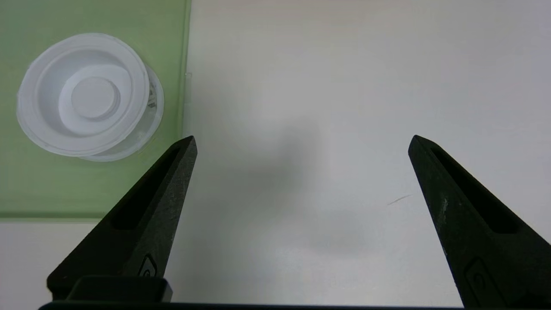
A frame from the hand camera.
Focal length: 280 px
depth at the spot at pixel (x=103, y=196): 24 cm
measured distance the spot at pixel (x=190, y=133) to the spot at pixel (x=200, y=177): 4 cm
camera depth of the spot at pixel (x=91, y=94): 24 cm
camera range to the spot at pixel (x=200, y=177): 25 cm
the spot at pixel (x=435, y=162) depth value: 10 cm
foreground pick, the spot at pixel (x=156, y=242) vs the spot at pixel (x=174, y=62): the spot at pixel (x=156, y=242)
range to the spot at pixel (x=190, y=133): 26 cm
